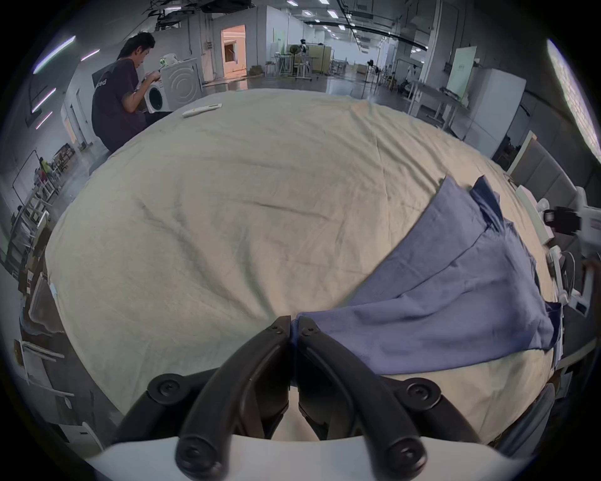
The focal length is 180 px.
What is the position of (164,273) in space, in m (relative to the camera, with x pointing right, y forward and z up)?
(-0.153, 0.161, -0.036)

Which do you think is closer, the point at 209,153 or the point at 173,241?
the point at 173,241

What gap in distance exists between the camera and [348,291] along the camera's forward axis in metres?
0.164

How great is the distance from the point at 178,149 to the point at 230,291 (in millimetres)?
374

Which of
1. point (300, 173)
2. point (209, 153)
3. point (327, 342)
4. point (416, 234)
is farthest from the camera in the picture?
point (209, 153)

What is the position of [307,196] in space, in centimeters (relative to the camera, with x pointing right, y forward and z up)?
(0.9, 23.1, 5.9)

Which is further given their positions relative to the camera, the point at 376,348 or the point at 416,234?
the point at 416,234

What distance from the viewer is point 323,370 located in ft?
0.199

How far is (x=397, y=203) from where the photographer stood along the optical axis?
9.34 inches

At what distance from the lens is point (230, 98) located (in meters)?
0.588

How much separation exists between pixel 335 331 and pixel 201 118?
0.670 metres

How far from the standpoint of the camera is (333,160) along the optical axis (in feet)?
0.935

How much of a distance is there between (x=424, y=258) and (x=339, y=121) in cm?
41.8

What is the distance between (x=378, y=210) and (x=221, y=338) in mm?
237

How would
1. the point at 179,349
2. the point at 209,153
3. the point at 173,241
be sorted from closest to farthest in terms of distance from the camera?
the point at 179,349, the point at 173,241, the point at 209,153

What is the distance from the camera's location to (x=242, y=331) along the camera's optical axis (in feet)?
0.455

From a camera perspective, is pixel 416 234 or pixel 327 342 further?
pixel 416 234

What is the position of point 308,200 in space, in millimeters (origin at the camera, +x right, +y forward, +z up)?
(10, 226, 53)

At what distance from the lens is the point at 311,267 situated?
176 mm

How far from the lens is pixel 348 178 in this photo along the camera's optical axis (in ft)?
0.849

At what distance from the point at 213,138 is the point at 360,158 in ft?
1.054

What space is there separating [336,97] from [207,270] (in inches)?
33.38

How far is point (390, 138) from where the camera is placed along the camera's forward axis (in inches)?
14.92
